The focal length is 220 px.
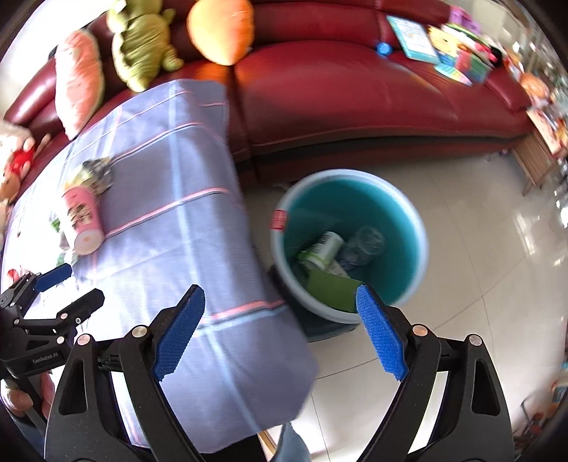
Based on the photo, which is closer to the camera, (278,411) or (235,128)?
(278,411)

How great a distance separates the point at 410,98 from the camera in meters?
0.469

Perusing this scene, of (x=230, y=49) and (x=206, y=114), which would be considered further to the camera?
(x=230, y=49)

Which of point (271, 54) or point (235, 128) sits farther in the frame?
point (271, 54)

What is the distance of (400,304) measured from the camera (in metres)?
0.240

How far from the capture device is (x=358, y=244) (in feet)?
1.252

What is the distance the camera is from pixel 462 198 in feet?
2.567

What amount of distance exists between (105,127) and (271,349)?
0.604m

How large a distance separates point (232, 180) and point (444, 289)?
813 millimetres

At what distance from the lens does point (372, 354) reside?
1.876 feet

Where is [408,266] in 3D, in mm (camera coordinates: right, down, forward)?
(200, 58, 296)

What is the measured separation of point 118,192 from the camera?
27.1 centimetres

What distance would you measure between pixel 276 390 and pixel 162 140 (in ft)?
1.280

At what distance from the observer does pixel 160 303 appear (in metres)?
0.201

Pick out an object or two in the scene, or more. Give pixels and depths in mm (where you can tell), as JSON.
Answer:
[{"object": "white-green bottle", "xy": [321, 249], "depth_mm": 457}, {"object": "green box", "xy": [330, 290], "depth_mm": 367}, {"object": "teal bin", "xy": [401, 227], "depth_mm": 326}, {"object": "red sofa", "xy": [355, 107], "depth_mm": 464}, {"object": "pink can", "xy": [80, 220]}, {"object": "clear bottle", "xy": [366, 242]}]

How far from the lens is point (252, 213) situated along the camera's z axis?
0.801m

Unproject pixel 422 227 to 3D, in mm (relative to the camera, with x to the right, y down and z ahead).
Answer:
(218, -3, 284)

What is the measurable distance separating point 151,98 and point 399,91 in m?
0.665
